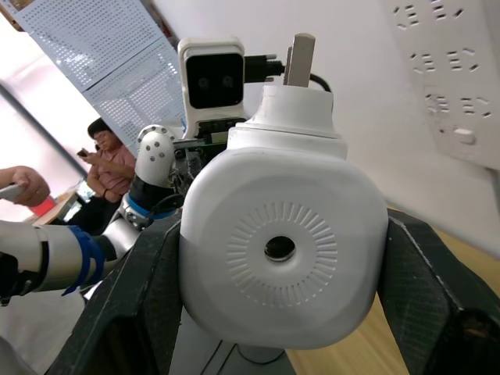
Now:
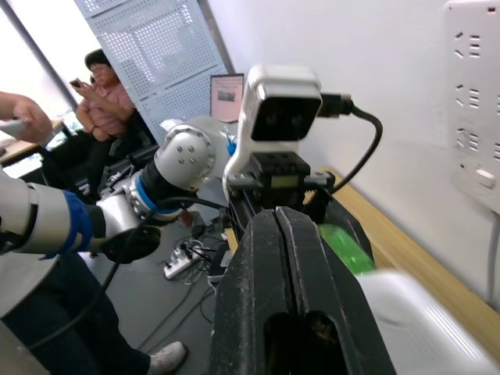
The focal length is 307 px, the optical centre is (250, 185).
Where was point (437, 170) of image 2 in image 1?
[425, 146]
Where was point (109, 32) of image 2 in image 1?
[104, 100]
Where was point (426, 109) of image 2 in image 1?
[397, 90]
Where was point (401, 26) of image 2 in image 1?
[353, 22]
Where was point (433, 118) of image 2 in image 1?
[406, 96]
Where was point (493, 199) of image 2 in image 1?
[480, 155]
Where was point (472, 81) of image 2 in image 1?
[421, 48]
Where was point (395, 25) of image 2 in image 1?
[347, 22]
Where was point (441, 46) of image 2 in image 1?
[391, 28]
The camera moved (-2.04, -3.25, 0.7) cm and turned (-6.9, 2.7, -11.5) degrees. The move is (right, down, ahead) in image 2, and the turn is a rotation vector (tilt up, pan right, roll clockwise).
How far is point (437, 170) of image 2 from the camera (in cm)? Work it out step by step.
Match in image 1: (425, 146)
Lens distortion: small
With the camera's turn undone = (425, 146) rotated by (6.9, -2.7, 11.5) degrees = (417, 144)
Disparity in y = 144 - 170 = -26 px
Pixels from centre = 144 - 185 = -41 px
Depth = (focal length · move down - pixels from centre · move ahead) / disparity = (307 · (-3.25) - (-41) · 0.7) / (-26) = (-997.75 - (-28.7)) / (-26) = -969.05 / (-26) = 37.3 cm
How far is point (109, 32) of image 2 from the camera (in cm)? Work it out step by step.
Match in image 1: (104, 100)
Lens distortion: small
With the camera's turn undone = (104, 100) rotated by (6.9, -2.7, 11.5) degrees = (104, 25)
Disparity in y = 25 - 32 = -7 px, too small to triangulate
Estimated depth ≈ 127.6 cm
